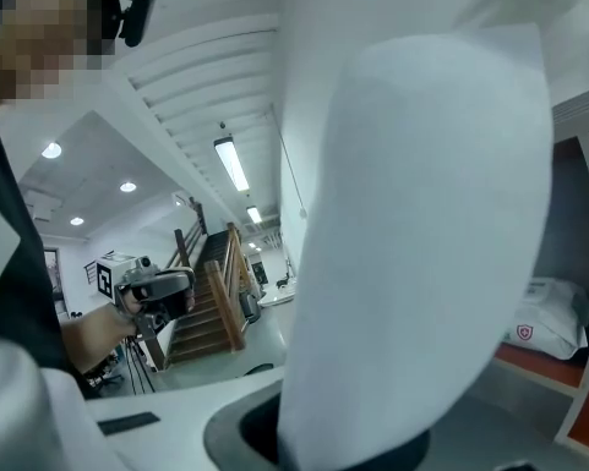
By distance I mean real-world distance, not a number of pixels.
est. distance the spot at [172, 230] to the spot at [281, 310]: 441 cm
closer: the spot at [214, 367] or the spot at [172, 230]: The spot at [214, 367]
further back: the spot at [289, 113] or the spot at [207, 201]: The spot at [207, 201]
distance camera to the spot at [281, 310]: 113 cm
